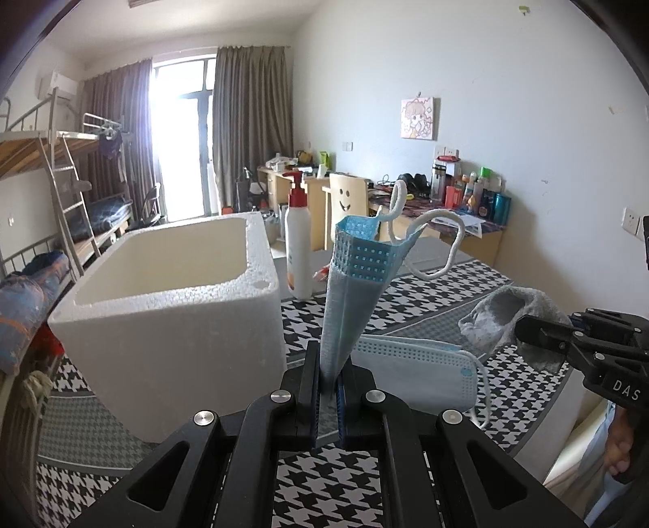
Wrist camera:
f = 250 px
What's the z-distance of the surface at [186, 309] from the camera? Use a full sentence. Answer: Measured from the camera, the surface at [186, 309] is 11.5 centimetres away.
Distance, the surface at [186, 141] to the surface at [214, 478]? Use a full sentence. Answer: The Euclidean distance from the surface at [186, 141] to the surface at [214, 478] measures 401.9 centimetres.
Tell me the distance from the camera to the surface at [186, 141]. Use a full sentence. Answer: The depth of the surface at [186, 141] is 280.5 centimetres.
